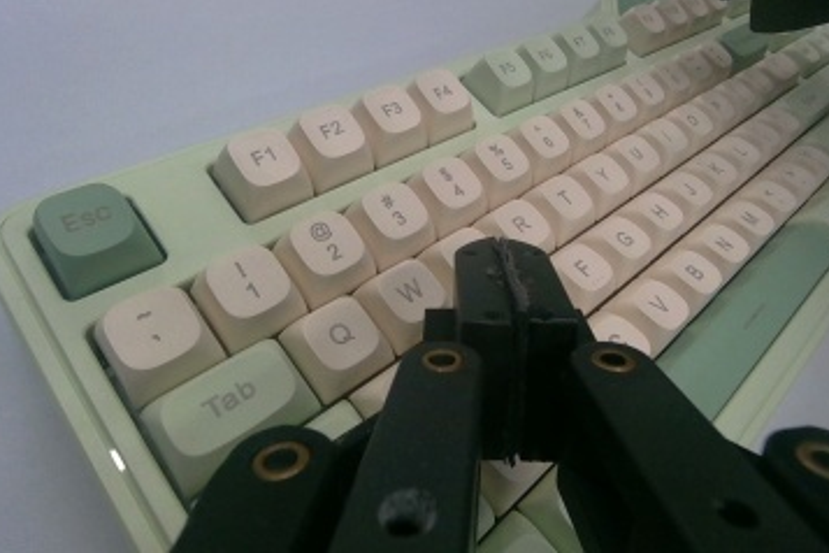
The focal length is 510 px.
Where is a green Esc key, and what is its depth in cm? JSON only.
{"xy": [101, 247], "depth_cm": 9.6}
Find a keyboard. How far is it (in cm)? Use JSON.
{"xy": [695, 152], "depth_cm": 17.8}
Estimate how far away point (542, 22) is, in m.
0.265
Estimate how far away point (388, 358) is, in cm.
10.6
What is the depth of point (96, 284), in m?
0.098
